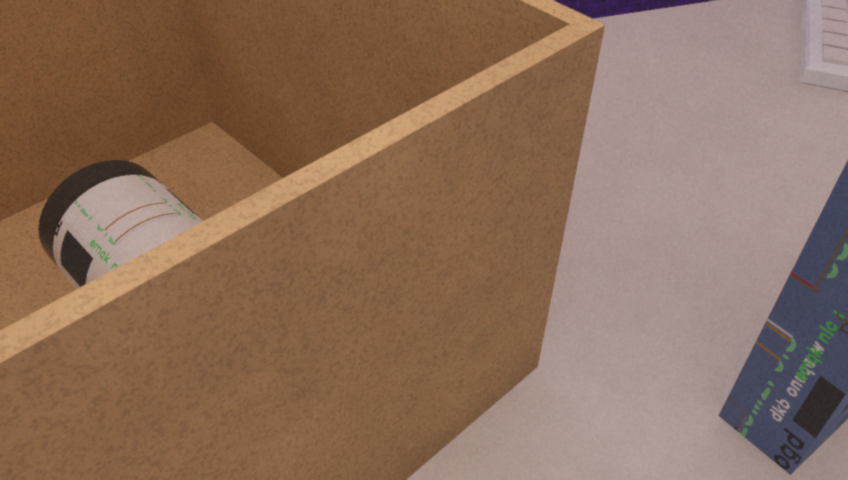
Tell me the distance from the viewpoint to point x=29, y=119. 15.4 inches.
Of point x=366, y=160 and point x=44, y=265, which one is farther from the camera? Point x=44, y=265, it's more distant.
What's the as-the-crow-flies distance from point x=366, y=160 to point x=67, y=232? Around 8.0 inches, point to point.
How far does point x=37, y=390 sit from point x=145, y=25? Approximately 11.9 inches.
